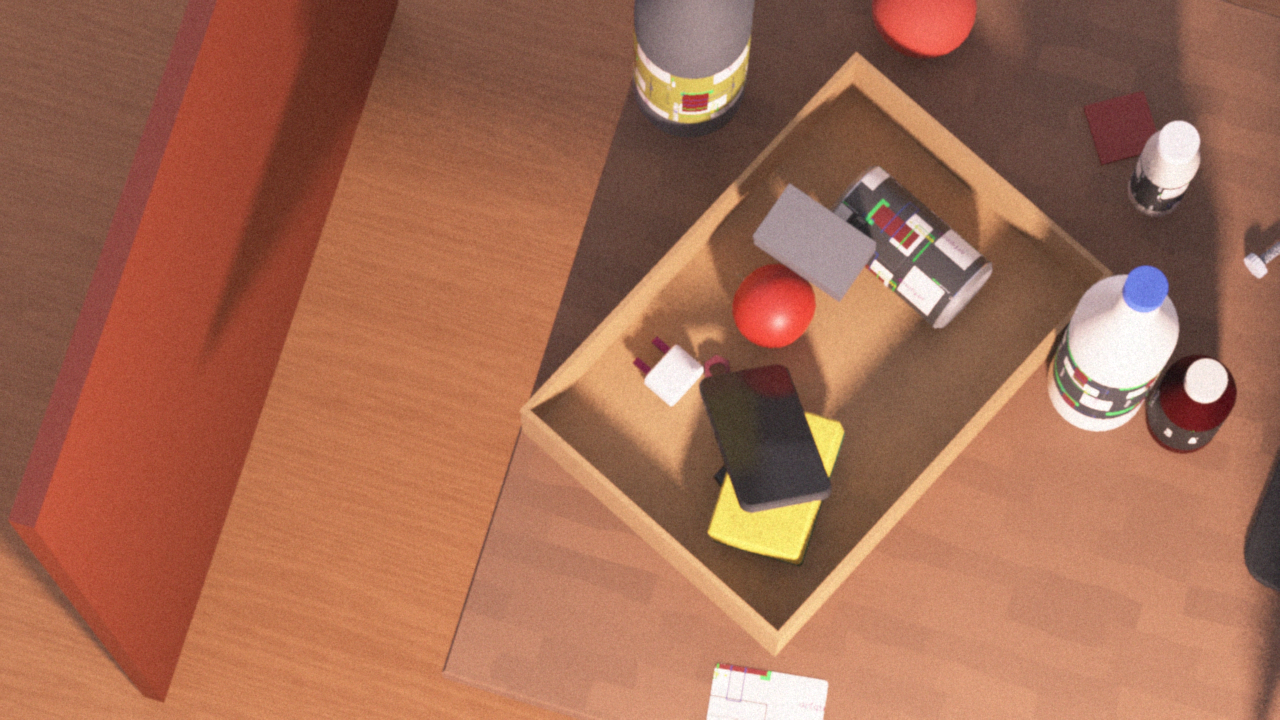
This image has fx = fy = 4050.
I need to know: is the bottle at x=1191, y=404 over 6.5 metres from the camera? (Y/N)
N
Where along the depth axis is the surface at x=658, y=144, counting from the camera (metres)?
3.16 metres
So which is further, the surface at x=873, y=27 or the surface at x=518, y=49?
the surface at x=518, y=49
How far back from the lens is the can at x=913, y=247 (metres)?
3.08 metres
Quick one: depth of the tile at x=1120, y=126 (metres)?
3.17 metres
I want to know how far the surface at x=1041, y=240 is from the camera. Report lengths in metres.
3.12 metres
